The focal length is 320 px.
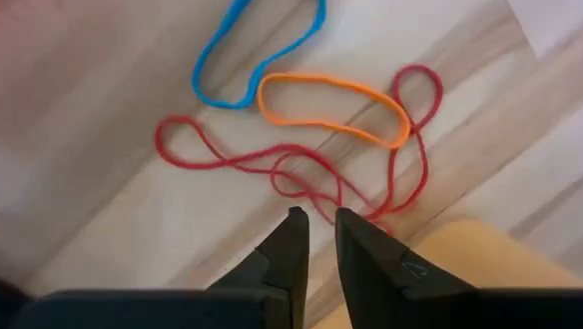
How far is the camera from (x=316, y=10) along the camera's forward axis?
0.137 meters

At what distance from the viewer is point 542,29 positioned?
0.506 ft

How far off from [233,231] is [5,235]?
0.361 ft

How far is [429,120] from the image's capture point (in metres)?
0.165

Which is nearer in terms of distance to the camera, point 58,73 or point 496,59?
point 58,73

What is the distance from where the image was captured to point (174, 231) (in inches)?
6.69

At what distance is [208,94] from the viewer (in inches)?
5.68

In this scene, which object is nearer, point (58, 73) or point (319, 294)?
point (58, 73)

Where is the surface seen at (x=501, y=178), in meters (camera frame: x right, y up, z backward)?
(0.122, -0.008, -0.186)

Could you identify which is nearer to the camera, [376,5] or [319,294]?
[376,5]

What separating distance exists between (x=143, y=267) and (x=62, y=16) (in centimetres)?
12.5

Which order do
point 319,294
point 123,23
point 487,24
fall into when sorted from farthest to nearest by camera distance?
point 319,294 > point 487,24 > point 123,23

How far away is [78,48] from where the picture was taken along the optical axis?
5.12 inches

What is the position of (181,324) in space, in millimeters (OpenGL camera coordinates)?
(-12, -18, -36)

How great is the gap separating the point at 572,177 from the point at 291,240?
0.204 meters

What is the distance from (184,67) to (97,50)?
34mm

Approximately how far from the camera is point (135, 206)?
161 mm

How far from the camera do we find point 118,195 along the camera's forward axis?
0.158 m

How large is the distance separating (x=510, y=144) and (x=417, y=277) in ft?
0.508

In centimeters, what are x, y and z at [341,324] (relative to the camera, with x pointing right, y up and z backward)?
(2.9, -9.1, -18.3)

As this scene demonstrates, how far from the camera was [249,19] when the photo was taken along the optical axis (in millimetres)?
134

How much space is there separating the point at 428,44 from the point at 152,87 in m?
0.126

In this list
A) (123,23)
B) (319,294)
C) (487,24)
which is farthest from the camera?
(319,294)
